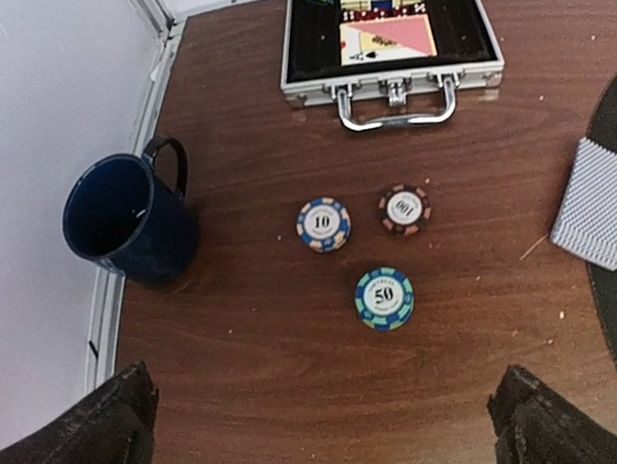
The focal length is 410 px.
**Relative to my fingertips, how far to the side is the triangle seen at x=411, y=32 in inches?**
right: 3.4 inches

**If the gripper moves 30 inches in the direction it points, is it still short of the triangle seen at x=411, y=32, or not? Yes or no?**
no

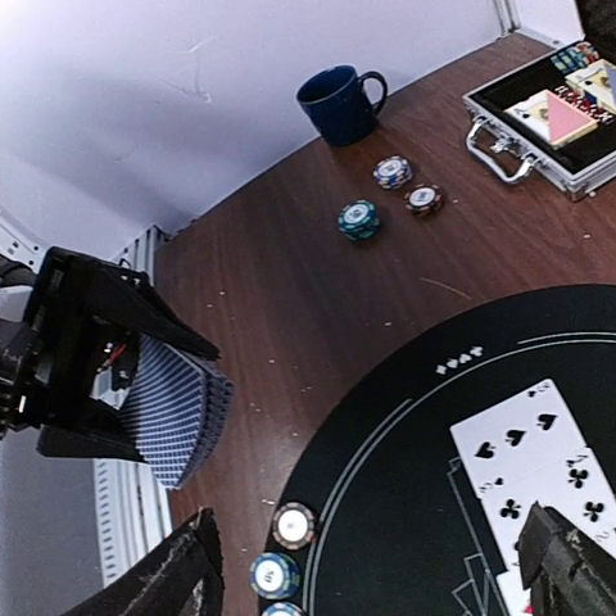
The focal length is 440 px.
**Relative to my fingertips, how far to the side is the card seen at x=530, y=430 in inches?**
right: 4.6 inches

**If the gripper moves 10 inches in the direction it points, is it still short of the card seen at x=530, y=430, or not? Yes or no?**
no

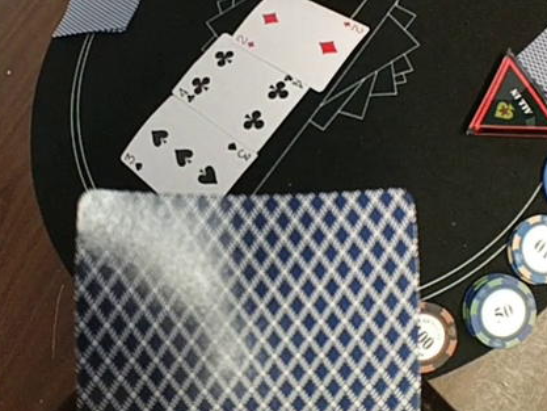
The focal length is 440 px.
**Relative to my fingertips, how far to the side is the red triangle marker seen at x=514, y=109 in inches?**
right: 6.5 inches

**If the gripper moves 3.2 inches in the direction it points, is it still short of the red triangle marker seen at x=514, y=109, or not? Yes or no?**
yes

